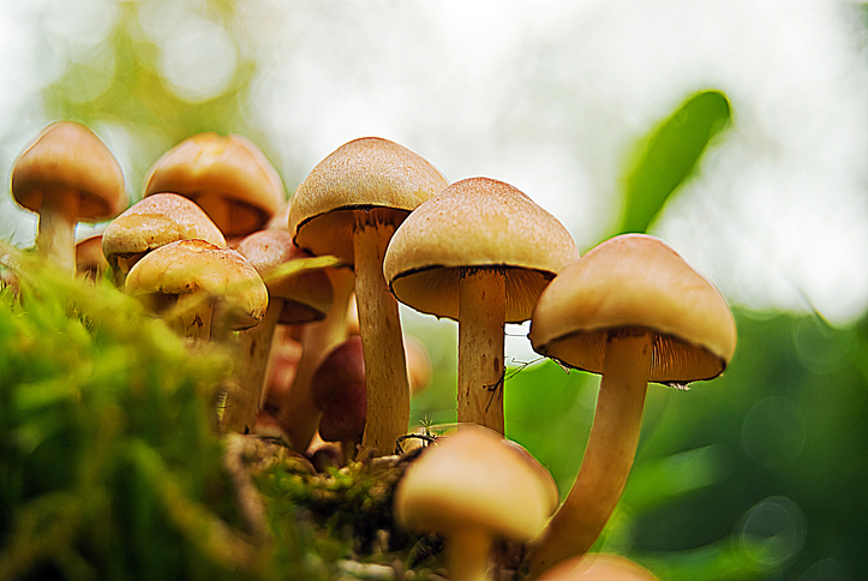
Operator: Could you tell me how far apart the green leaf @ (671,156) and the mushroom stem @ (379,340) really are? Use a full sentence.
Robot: The green leaf @ (671,156) and the mushroom stem @ (379,340) sit about 10.2 cm from each other.
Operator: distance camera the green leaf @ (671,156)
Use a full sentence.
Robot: The camera sees the green leaf @ (671,156) at a depth of 20.5 cm.
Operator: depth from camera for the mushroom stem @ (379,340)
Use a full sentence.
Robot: As far as I can tell, the mushroom stem @ (379,340) is 16.0 cm from the camera.
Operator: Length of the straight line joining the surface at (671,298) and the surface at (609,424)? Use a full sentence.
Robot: Measured point to point, the surface at (671,298) and the surface at (609,424) are 2.7 cm apart.
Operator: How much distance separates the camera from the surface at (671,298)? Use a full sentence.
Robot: The camera is separated from the surface at (671,298) by 10.8 cm.
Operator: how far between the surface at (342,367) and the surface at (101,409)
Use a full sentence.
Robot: Measured point to point, the surface at (342,367) and the surface at (101,409) are 8.9 cm apart.
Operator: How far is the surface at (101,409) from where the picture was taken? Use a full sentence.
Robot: The surface at (101,409) lies at roughly 8.7 cm from the camera.
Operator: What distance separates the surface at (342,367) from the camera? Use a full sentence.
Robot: The surface at (342,367) appears at a camera distance of 17.3 cm.
